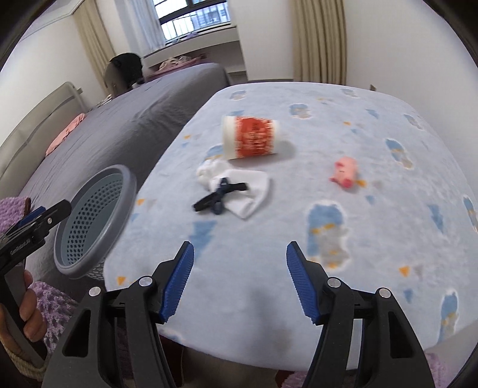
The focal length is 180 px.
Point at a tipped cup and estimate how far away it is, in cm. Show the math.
Location: (251, 137)
Endpoints: (222, 137), (275, 137)
Span in pixels = 275 - 222 = 53 px
Physical span ~ 7.3 cm
Distance from the camera = focal length * physical span / span in pixels = 180 * 7.3 / 53 = 24.8 cm
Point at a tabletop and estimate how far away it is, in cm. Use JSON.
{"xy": [373, 238], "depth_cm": 16.9}
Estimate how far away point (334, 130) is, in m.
0.299
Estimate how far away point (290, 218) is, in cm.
20.9
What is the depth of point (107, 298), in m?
0.062
